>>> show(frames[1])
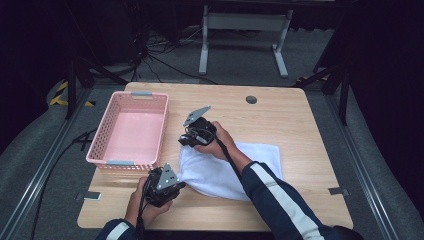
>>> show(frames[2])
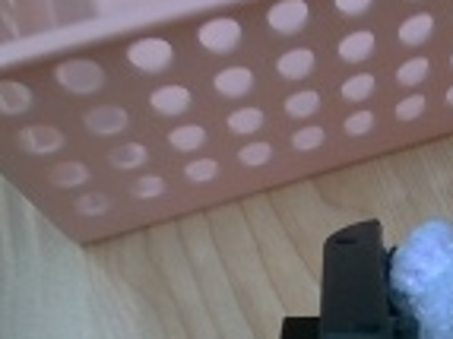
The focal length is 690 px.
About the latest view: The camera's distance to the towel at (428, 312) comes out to 9cm.
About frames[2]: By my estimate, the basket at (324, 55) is 16cm from the camera.
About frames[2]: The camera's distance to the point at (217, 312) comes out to 19cm.
